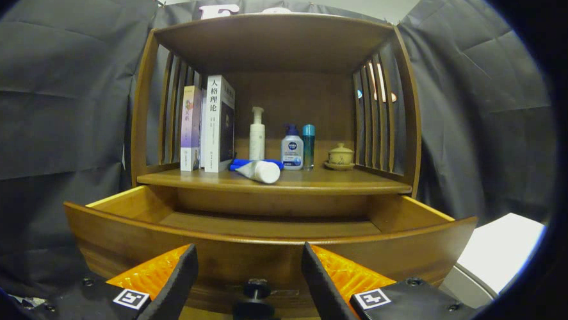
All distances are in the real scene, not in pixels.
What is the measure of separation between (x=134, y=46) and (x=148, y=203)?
3.775ft

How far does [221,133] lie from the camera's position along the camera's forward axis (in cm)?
49.6

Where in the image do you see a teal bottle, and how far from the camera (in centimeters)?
(308,145), 58.8 centimeters

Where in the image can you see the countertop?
(351, 181)

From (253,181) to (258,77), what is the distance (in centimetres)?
48.2

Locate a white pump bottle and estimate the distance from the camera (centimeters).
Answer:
(257, 134), 57.7 centimeters

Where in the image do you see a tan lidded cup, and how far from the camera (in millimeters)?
(340,154), 578 millimeters

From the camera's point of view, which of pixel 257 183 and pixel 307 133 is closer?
pixel 257 183

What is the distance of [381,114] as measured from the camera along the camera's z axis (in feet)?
1.574

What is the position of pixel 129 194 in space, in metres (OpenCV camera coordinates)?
(-0.266, 0.069, 0.289)

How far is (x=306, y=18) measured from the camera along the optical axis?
1.146ft

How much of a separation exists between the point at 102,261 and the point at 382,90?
0.700 m

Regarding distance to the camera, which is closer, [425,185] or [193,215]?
[193,215]

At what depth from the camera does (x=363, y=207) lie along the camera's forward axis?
489 mm

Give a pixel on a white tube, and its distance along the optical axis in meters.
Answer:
(259, 170), 0.345 meters

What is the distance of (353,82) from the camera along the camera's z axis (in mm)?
671

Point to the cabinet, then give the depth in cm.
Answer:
[281,41], 45.9 cm

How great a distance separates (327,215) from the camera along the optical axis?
0.491 m

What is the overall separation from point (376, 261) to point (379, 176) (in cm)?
35.6

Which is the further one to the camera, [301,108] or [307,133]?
[301,108]

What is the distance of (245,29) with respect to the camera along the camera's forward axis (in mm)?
390

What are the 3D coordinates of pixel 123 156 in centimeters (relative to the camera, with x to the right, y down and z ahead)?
(-73.2, -2.3, 76.0)

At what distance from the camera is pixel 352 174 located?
50.1 centimetres
